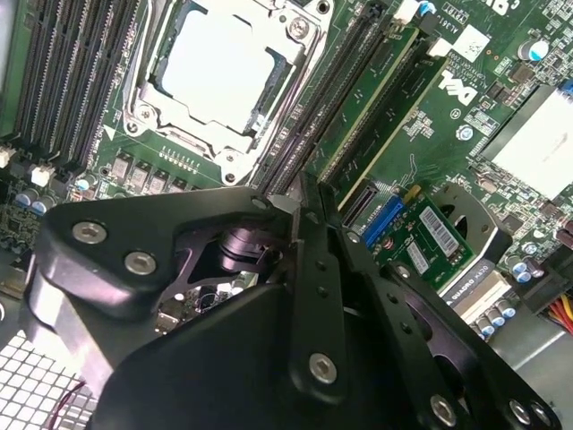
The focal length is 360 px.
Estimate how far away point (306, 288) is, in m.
0.086
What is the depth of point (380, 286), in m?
0.101
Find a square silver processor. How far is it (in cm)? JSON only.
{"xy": [229, 66], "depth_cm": 16.1}
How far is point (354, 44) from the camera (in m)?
0.160
